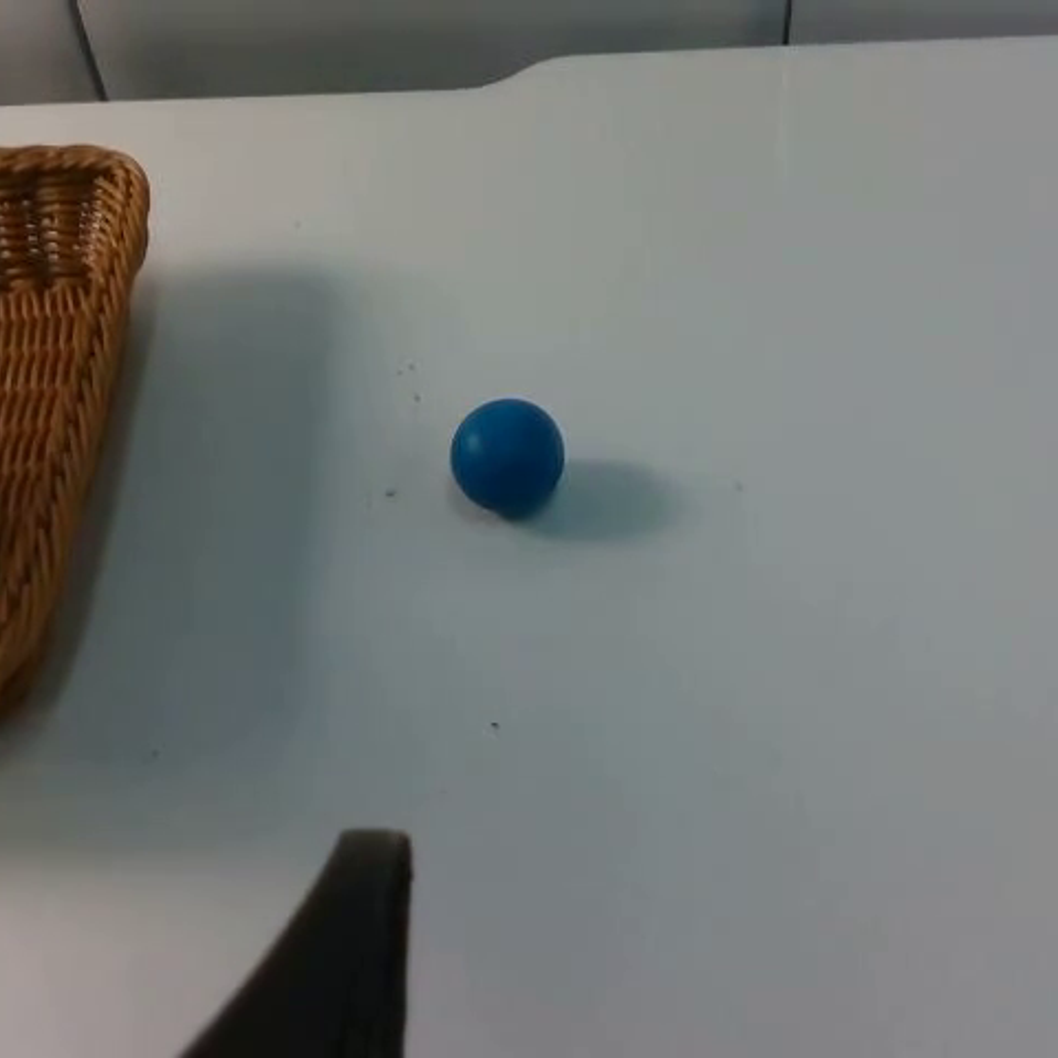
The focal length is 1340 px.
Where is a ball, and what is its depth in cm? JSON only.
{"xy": [508, 455], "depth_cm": 50.5}
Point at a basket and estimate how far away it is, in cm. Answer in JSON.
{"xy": [91, 201], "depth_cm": 62.1}
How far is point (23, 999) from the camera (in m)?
0.421
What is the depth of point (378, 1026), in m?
0.085
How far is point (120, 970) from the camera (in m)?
0.424
